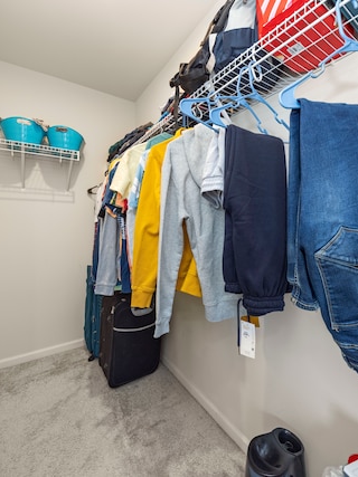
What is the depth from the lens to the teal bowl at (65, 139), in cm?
198.4
